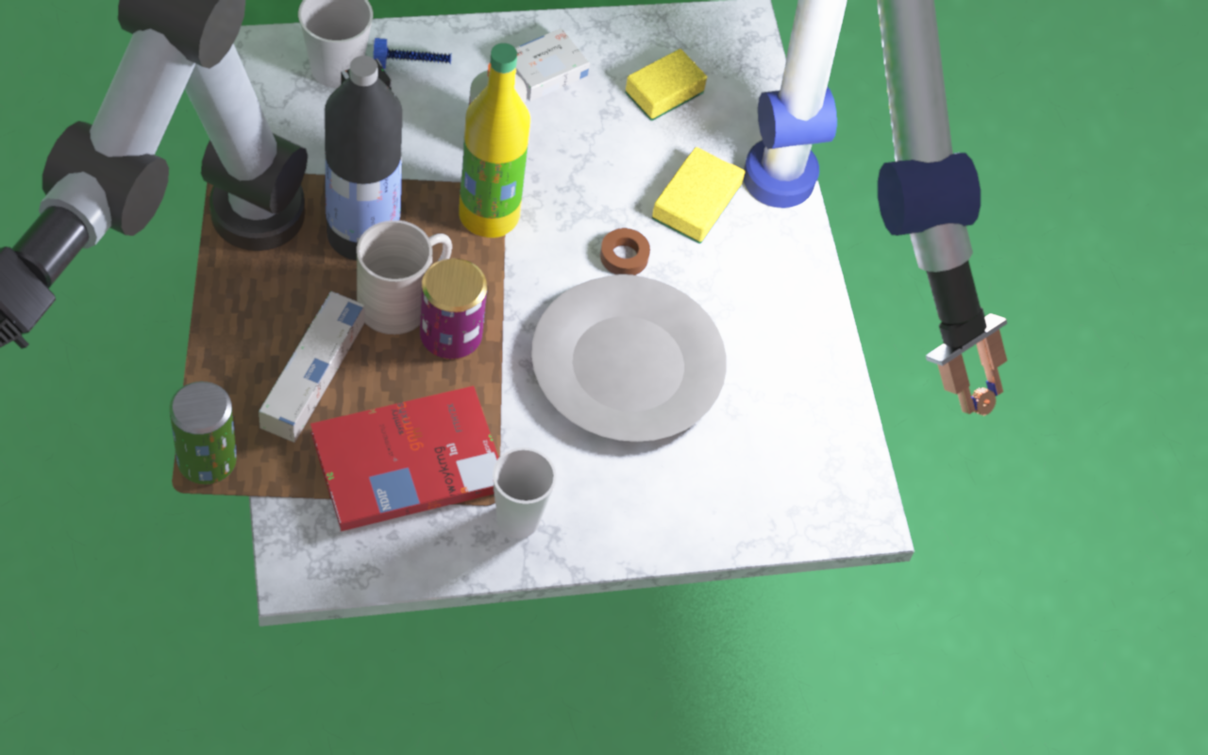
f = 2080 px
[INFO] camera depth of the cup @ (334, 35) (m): 2.66
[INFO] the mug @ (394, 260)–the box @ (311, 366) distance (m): 0.18
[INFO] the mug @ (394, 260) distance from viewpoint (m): 2.48
